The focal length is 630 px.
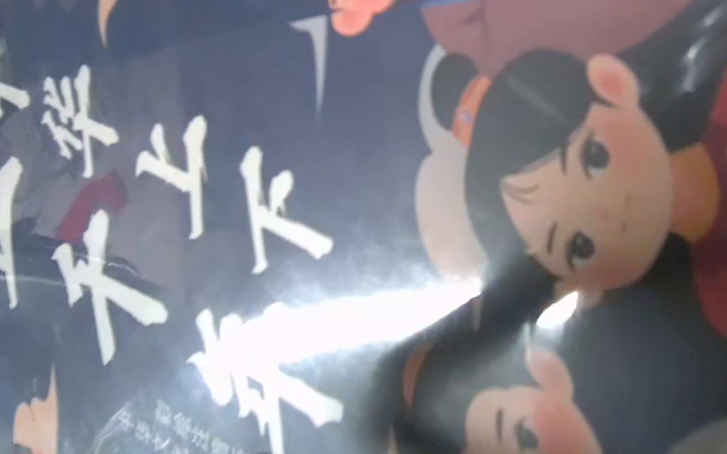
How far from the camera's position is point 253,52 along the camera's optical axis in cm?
10.7

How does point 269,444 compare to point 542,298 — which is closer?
point 542,298

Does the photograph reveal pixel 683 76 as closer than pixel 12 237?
Yes

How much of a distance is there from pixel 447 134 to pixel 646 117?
0.090 feet

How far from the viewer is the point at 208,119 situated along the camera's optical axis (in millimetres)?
119

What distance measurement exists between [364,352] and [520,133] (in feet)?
0.14

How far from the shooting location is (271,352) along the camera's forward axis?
120mm

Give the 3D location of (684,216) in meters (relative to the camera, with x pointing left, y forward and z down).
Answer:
(-0.035, 0.065, -0.001)

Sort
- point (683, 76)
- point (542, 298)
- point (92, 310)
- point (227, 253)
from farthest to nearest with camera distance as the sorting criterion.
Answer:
point (92, 310)
point (227, 253)
point (542, 298)
point (683, 76)

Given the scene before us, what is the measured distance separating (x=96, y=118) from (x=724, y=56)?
124mm

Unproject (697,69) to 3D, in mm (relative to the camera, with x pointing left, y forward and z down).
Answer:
(-35, 59, -15)

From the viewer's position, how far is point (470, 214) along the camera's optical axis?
8.5 centimetres

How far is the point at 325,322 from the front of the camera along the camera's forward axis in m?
0.11

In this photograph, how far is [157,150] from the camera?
0.431 ft

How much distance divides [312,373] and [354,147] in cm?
3.8

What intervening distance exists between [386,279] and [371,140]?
2.0cm

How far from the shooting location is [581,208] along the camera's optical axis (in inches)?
2.88

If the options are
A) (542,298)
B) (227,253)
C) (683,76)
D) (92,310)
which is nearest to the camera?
(683,76)

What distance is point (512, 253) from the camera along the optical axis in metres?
0.08

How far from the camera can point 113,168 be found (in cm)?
14.4

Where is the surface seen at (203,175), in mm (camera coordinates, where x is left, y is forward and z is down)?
(27, 123, -9)

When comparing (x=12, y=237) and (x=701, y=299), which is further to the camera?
(x=12, y=237)

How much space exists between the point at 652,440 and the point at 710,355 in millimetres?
14
